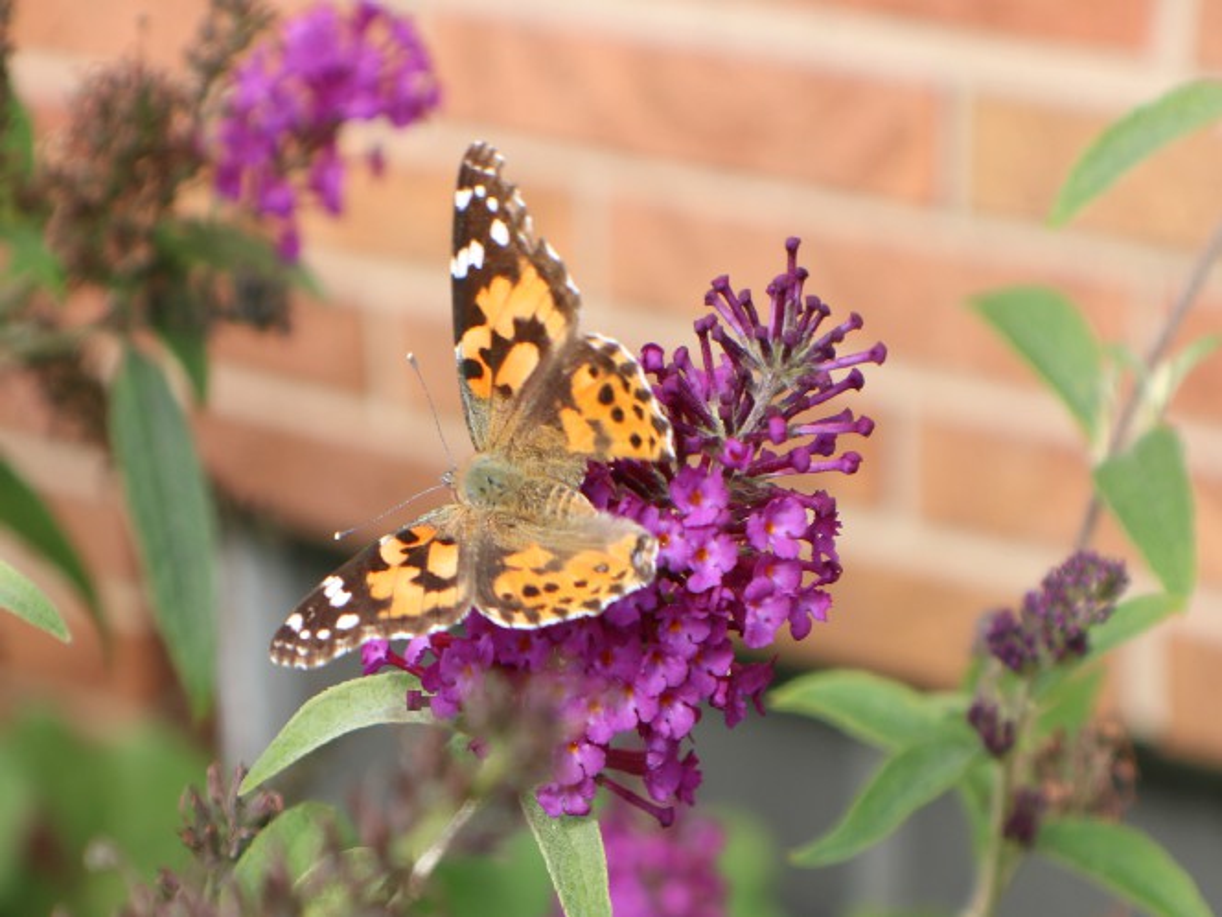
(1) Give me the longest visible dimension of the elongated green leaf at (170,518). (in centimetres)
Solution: 4.9cm
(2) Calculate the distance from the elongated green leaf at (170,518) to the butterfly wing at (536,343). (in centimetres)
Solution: 9.4cm
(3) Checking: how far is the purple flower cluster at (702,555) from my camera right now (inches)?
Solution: 11.0in
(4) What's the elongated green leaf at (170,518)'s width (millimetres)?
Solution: 11mm
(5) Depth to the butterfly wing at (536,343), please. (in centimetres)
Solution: 32.2cm
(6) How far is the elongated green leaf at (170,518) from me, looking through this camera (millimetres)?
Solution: 399mm
